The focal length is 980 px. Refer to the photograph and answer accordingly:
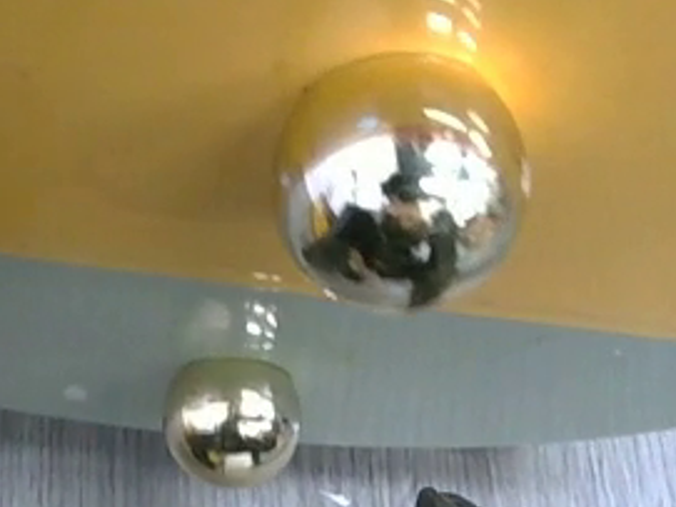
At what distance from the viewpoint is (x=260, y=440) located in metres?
0.144

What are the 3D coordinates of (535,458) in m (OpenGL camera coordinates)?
(0.047, -0.049, -0.236)

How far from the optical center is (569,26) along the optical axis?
9.6cm

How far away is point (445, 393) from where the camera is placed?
15.6 cm

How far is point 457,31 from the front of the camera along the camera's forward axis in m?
0.095

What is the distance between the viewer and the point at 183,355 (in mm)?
143

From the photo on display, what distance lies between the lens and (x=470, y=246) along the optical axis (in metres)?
0.086

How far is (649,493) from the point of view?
0.791 ft

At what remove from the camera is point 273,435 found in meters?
0.145

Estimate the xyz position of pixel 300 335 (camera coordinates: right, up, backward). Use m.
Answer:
(-0.005, -0.012, -0.139)

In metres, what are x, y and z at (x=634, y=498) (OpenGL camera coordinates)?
(0.071, -0.059, -0.239)

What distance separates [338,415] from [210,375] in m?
0.029

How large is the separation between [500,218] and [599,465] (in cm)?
17.0

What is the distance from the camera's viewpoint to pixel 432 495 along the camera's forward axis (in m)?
0.142
